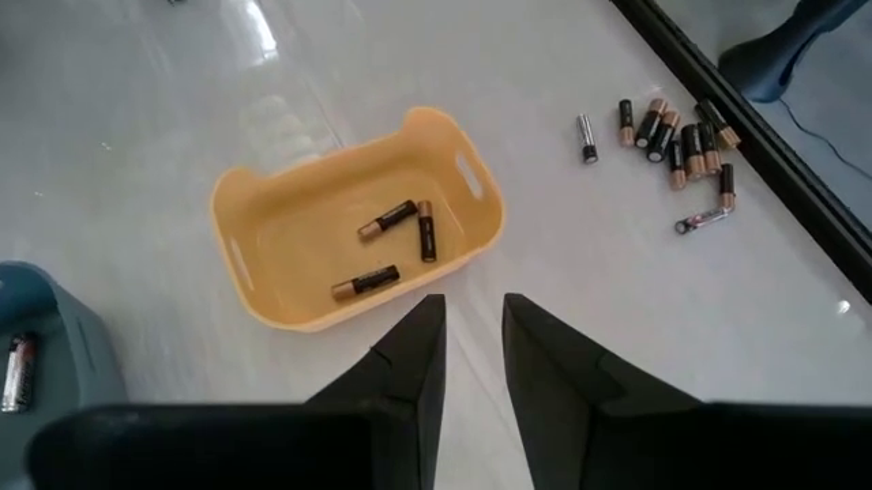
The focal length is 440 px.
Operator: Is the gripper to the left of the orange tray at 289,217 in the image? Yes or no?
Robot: no
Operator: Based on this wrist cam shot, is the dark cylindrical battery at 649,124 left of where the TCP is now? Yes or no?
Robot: no
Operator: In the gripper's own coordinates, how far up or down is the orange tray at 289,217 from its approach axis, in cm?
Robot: 3.1 cm down
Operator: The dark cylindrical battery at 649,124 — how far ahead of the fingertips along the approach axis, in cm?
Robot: around 28.1 cm
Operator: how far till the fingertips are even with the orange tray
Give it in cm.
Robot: around 18.8 cm
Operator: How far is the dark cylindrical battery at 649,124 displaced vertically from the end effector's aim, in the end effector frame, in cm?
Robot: 2.2 cm up
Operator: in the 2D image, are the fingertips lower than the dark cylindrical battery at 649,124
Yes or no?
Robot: yes
